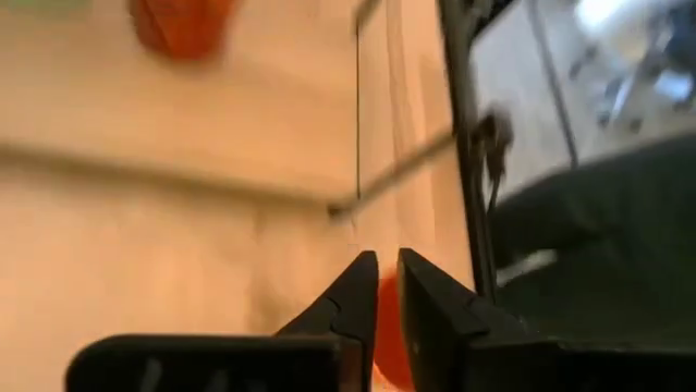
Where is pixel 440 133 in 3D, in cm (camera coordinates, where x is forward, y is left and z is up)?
(46.0, -12.1, 8.2)

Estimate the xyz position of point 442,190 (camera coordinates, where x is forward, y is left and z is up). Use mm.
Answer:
(423, -114, 7)

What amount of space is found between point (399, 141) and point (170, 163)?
257mm

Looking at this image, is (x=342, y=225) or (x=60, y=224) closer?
(x=60, y=224)

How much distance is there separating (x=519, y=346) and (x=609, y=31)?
3.376 metres

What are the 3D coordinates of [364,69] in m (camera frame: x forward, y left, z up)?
(0.439, -0.020, 0.158)

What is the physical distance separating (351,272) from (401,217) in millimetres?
303

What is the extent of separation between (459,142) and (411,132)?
0.070 meters

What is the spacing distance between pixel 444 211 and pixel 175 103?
11.65 inches

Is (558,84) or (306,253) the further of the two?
(558,84)

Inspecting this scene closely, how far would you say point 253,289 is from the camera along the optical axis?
284 mm

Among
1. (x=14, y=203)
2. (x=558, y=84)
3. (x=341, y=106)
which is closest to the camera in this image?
(x=14, y=203)

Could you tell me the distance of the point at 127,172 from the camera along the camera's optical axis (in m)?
0.259

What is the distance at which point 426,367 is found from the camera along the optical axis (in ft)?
0.251

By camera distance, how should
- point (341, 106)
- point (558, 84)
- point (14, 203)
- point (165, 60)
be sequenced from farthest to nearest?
1. point (558, 84)
2. point (341, 106)
3. point (165, 60)
4. point (14, 203)

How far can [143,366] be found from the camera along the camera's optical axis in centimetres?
3.5

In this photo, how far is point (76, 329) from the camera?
226 millimetres

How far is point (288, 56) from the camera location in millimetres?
331

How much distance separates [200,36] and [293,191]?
134 mm

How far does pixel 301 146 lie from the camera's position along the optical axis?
11.86 inches

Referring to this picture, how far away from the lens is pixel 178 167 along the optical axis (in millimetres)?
250

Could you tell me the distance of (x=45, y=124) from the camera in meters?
0.223
